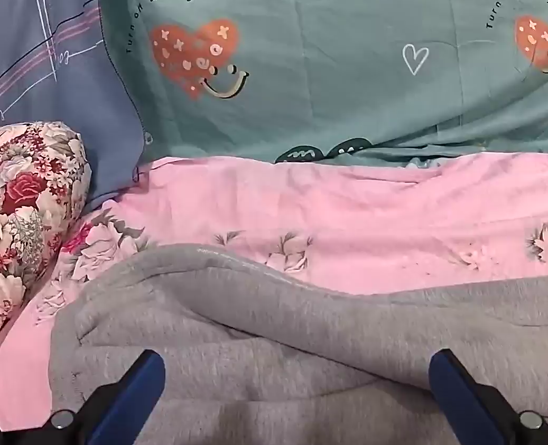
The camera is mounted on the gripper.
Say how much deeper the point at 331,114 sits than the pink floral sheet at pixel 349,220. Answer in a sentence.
It's 0.135 metres farther away.
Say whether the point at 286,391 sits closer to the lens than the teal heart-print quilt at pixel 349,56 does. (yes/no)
yes
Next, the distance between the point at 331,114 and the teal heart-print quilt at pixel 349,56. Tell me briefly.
0.098 metres
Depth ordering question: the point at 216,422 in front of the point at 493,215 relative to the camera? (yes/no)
yes
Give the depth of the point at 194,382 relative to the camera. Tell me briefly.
Looks like 0.184 metres.
